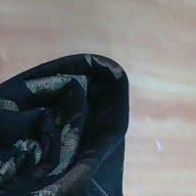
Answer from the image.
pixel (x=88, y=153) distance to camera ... 12.1 cm
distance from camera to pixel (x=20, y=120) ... 13.2 cm
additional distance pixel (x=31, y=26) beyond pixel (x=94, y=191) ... 19.5 cm
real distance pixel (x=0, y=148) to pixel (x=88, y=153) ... 2.9 cm
